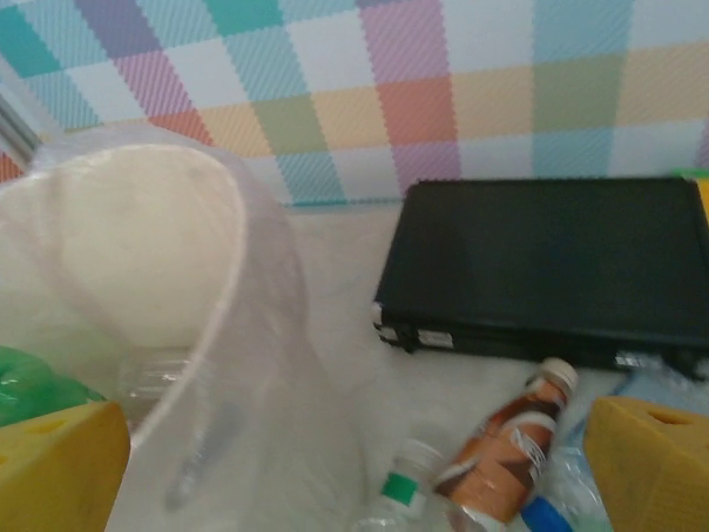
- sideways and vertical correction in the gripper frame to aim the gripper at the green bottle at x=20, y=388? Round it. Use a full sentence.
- In the gripper's own frame, pointing the fingers straight at the green bottle at x=20, y=388 calls for a shift of 0.20 metres left and 0.12 metres down.
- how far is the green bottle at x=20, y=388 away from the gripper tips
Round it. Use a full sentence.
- Measured at the fingertips, my distance to the green bottle at x=20, y=388 is 0.27 metres.
